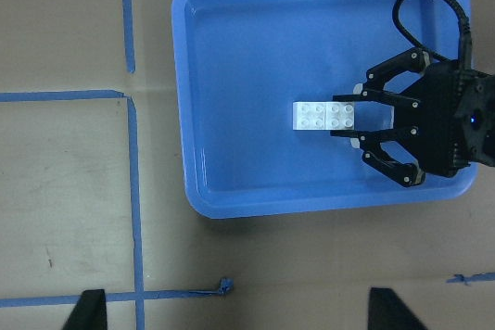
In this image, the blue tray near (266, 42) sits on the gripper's right.
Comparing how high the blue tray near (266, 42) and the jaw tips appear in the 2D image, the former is higher.
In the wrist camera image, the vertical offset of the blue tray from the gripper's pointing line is 13.1 cm up.
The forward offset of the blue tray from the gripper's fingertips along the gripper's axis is 35.9 cm.
